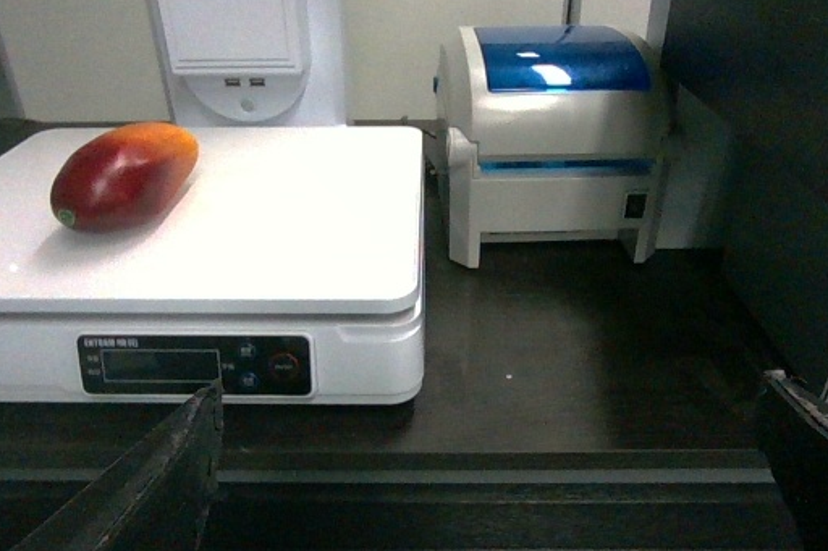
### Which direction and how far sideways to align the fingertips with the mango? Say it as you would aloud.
left by nineteen centimetres

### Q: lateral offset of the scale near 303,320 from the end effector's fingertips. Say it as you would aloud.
left by eight centimetres

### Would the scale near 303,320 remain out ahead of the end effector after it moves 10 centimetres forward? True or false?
true

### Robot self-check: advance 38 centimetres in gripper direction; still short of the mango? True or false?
false

